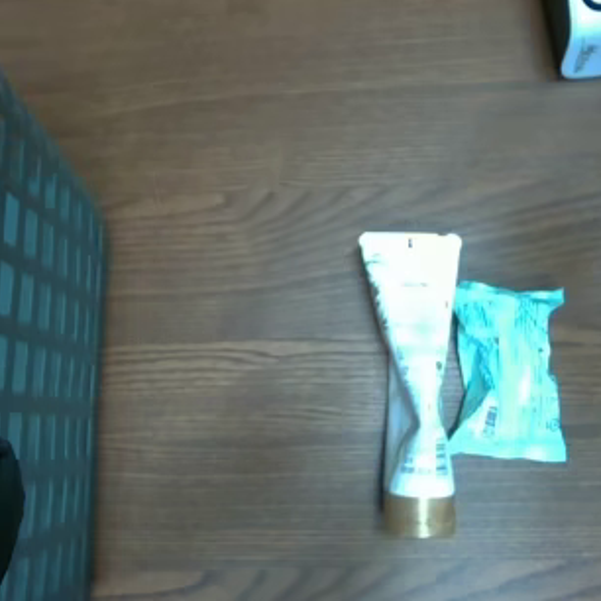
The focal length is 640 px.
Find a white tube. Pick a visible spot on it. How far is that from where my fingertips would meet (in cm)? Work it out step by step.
Where the fingertips would meet: pixel (338, 475), depth: about 9.5 cm
White tube: pixel (409, 258), depth: about 47.2 cm
Forward = object depth - fingertip depth = 47.2 - 9.5 = 37.7 cm
Right of the fingertips: about 4.8 cm
Down from the fingertips: about -2.7 cm
Distance = sqrt(forward^2 + right^2 + down^2) = sqrt(37.7^2 + 4.8^2 + (-2.7)^2) = 38.1 cm
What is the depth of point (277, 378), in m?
0.486
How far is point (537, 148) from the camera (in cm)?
52.6
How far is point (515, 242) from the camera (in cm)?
50.6
